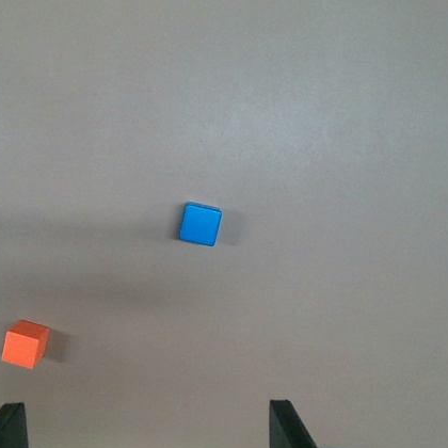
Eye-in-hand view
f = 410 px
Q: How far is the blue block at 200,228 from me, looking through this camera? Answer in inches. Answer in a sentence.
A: The z-distance from the camera to the blue block at 200,228 is 22 in.
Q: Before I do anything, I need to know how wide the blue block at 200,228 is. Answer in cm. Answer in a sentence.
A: The width of the blue block at 200,228 is 5 cm.
